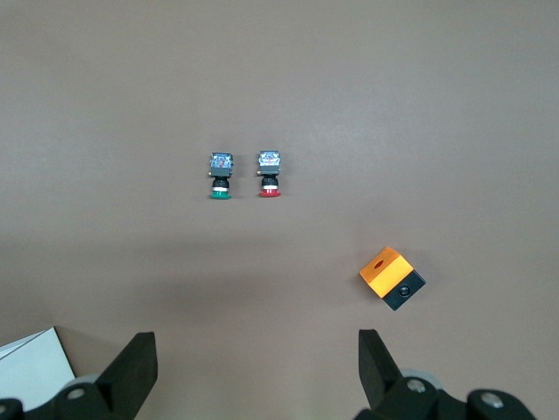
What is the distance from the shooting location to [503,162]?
0.615 meters

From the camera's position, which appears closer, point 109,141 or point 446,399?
point 446,399

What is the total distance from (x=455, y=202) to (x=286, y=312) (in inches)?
14.65

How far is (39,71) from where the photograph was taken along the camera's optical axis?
2.030 ft

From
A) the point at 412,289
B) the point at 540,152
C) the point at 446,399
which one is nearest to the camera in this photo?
the point at 446,399

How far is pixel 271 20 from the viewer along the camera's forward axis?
60.1 centimetres

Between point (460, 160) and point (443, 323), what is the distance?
30.6cm

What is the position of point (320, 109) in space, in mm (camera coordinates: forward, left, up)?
(614, -74, 179)

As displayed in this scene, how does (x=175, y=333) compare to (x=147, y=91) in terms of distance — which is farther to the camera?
(x=175, y=333)

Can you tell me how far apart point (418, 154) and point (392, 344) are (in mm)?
360

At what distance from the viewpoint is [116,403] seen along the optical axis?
117mm

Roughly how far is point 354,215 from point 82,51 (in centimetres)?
57.3

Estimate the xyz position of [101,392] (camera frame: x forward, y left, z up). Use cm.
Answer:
(11.0, 5.7, -5.9)

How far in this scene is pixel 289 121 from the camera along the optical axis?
0.617 m

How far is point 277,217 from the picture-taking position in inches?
24.95

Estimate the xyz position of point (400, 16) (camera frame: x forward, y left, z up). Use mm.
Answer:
(596, -210, 337)

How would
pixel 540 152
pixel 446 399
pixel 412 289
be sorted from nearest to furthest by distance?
pixel 446 399 < pixel 412 289 < pixel 540 152

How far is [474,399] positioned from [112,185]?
65.9 cm

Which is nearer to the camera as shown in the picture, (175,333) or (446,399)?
(446,399)

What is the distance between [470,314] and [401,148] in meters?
0.340

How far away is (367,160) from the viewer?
620 mm

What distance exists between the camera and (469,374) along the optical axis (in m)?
0.657

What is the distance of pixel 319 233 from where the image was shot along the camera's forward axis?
0.635 m
